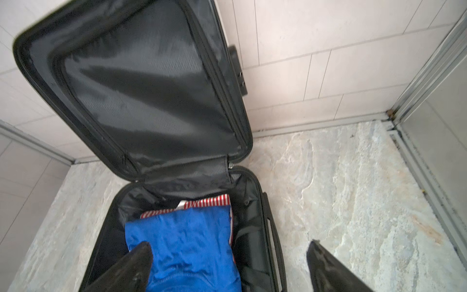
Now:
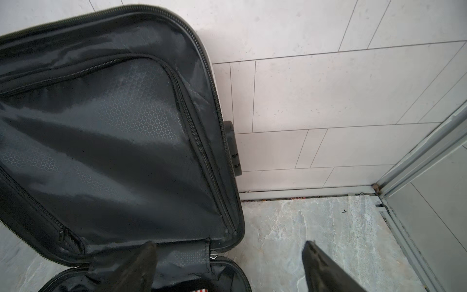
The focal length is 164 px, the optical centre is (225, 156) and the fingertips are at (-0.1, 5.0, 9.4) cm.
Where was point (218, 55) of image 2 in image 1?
out of view
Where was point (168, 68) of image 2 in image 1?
[182, 2]
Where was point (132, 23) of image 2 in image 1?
out of view
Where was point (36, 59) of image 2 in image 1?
[94, 11]
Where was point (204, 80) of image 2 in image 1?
[208, 5]
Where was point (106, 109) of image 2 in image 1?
[143, 49]
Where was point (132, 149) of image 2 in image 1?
[164, 79]
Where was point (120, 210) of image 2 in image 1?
[161, 136]
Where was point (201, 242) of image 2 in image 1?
[221, 158]
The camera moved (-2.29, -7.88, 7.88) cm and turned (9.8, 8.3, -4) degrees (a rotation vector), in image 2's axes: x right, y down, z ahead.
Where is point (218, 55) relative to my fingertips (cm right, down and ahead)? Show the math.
Match in image 1: out of view, so can't triangulate
Estimated depth ≈ 22.8 cm
Right of the camera ≈ -1.0 cm
Down from the camera ≈ -13.3 cm
Offset = (right, down, depth) − fingertips = (-1.0, -13.3, 22.8) − (-0.1, 5.0, 9.4) = (-0.9, -18.3, 13.4) cm
Is that point where the fingertips would close? no
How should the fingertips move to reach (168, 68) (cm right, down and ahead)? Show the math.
Match in image 1: (182, 2)
Lens distortion: small, but non-square pixels can throw off triangulation
Estimated depth ≈ 16.5 cm
Right of the camera ≈ -5.7 cm
Down from the camera ≈ -8.4 cm
Offset = (right, down, depth) − fingertips = (-5.7, -8.4, 16.5) − (-0.1, 5.0, 9.4) = (-5.6, -13.4, 7.1) cm
Is that point where the fingertips would close? no
